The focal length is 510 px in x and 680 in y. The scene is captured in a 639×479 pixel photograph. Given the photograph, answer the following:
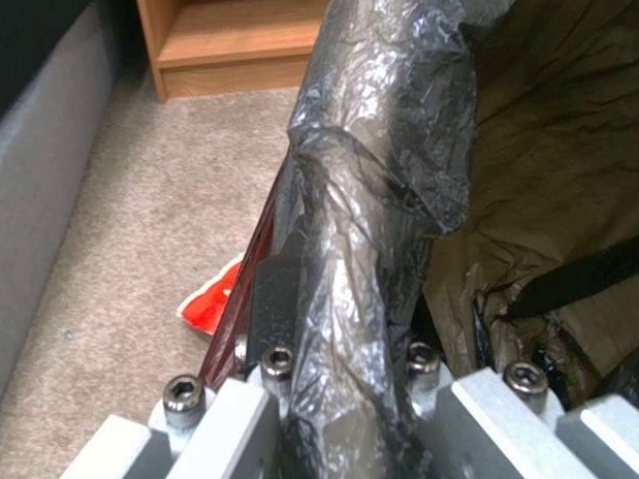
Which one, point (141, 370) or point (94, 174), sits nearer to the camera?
point (141, 370)

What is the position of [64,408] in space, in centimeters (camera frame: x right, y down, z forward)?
(-29.4, 14.5, 56.9)

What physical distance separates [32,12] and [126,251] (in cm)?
26.5

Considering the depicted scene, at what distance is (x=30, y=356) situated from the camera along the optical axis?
60.0 centimetres

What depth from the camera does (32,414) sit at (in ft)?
1.840

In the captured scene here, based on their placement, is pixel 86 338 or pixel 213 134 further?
pixel 213 134

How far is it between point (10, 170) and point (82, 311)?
0.166 meters

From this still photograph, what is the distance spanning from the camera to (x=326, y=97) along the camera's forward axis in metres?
0.132

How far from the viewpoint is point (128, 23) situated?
0.928 m

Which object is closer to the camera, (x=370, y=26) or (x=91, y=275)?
(x=370, y=26)

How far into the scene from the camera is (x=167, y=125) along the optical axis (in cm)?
88.5

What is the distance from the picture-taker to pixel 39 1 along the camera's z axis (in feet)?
2.037

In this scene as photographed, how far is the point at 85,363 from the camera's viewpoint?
0.604 metres

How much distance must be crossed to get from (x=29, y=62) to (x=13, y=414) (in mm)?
319

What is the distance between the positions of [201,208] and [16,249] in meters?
0.266

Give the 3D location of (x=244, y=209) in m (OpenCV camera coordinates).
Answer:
(-0.115, -0.035, 0.757)

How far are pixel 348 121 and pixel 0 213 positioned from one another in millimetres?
542

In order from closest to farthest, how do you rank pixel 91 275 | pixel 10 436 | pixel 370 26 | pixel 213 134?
pixel 370 26 → pixel 10 436 → pixel 91 275 → pixel 213 134

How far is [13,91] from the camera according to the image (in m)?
0.574

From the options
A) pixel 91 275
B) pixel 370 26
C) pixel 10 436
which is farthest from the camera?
pixel 91 275

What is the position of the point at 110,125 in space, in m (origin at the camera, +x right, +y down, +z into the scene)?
(-0.378, -0.155, 0.884)

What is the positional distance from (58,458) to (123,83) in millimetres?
595

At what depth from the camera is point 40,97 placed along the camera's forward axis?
61.6 cm
